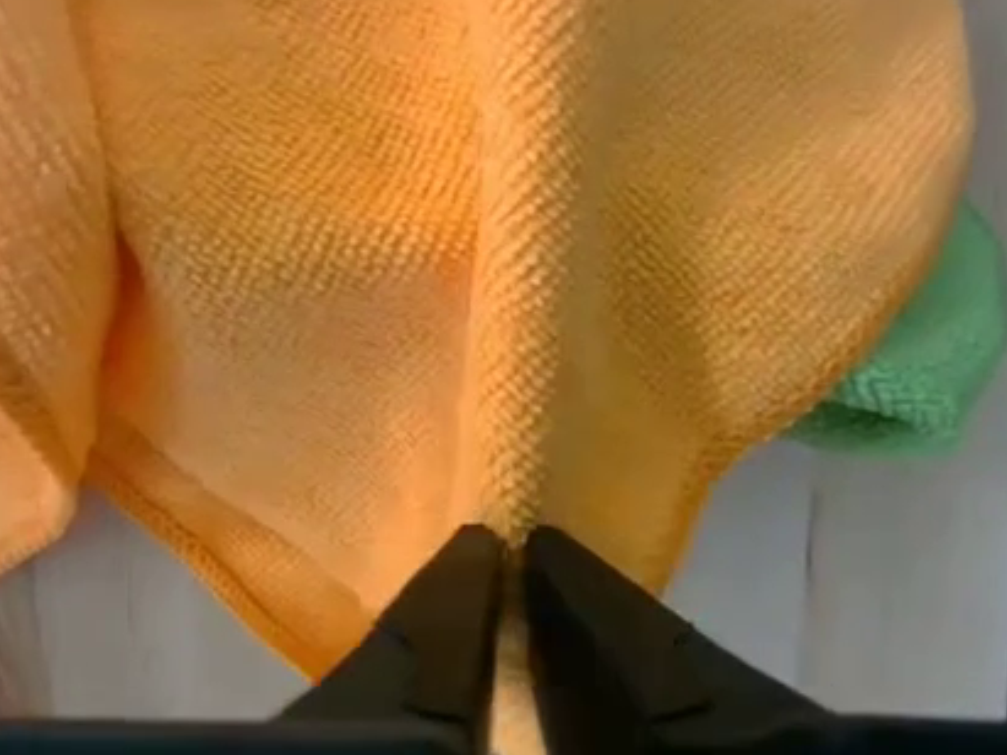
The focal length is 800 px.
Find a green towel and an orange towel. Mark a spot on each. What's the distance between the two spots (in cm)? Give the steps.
Green towel: pixel (929, 349), depth ≈ 12.6 cm
Orange towel: pixel (498, 481), depth ≈ 10.4 cm
Offset across the image ≈ 7.3 cm
Depth offset = 12.6 − 10.4 = 2.2 cm
Distance = √(offset across the image² + depth offset²) = √(7.3² + 2.2²) = 7.6 cm
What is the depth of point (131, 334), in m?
0.121
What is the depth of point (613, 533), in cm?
11.6
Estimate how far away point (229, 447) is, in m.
0.133
